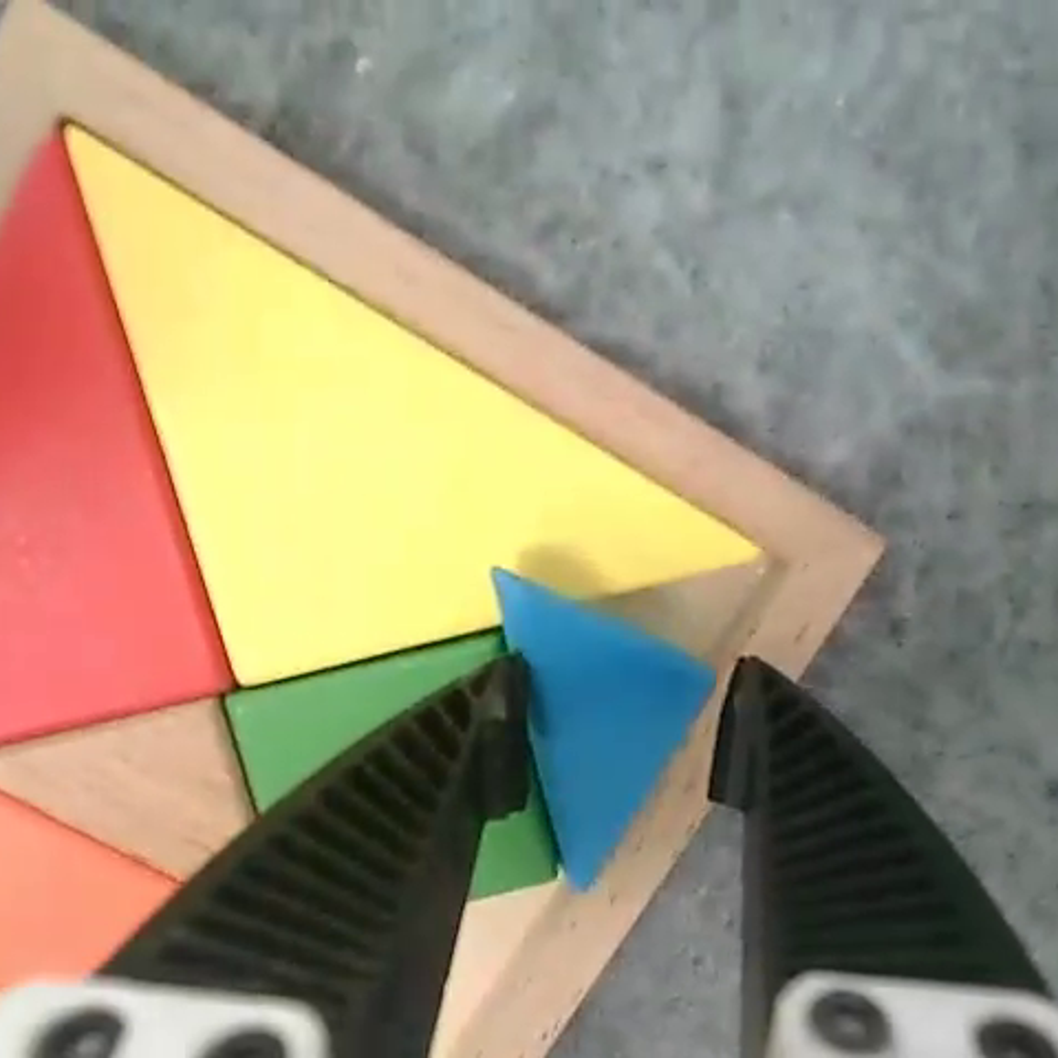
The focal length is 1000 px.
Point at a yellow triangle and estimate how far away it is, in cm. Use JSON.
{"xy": [358, 422], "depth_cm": 12.4}
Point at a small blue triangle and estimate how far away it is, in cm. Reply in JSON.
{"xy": [598, 695], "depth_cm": 12.3}
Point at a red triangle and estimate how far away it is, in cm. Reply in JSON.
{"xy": [25, 508], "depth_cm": 12.4}
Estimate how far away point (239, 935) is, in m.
0.081
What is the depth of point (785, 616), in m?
0.132
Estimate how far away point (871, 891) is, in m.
0.088
